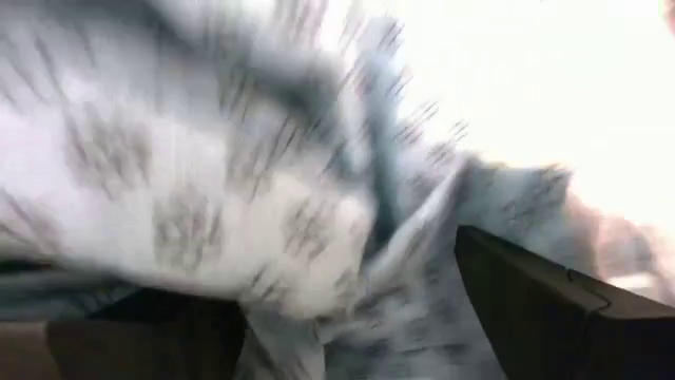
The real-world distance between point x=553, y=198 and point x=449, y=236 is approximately 0.037 m.
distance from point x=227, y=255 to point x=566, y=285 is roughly 0.070 m
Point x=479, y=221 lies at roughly 0.109 m from the camera.
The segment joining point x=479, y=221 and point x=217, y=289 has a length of 0.080 m.
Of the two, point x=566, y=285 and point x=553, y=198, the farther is point x=553, y=198.
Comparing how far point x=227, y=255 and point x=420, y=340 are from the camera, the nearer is point x=227, y=255.
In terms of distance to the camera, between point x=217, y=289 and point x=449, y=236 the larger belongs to point x=449, y=236.
